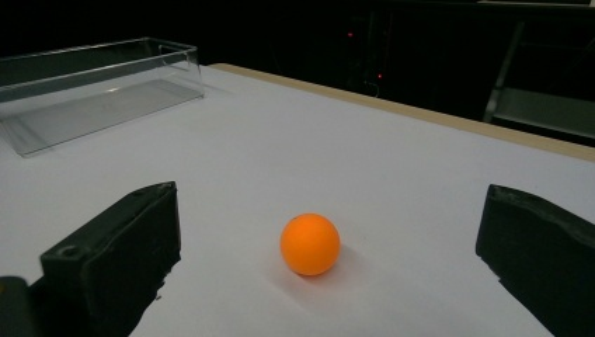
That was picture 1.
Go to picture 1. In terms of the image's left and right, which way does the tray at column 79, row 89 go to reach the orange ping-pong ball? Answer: right
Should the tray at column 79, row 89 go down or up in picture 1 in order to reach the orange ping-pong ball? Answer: down
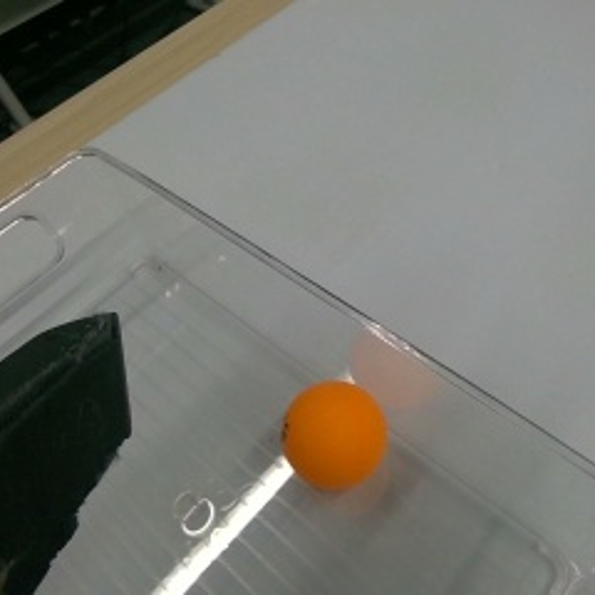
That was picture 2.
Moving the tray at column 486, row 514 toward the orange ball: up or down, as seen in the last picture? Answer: up
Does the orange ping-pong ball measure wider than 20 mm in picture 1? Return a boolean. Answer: True
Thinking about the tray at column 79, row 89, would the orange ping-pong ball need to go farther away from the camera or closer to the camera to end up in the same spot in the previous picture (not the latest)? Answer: farther
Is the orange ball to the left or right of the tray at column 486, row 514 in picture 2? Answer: left
